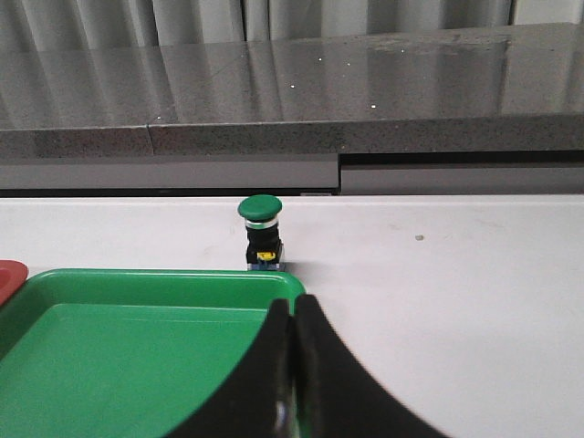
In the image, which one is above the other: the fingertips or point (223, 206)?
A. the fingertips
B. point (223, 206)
B. point (223, 206)
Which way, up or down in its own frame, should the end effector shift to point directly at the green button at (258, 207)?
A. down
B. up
A. down
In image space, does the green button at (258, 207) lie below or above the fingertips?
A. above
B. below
A. above
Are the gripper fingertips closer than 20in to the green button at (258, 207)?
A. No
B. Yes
B. Yes
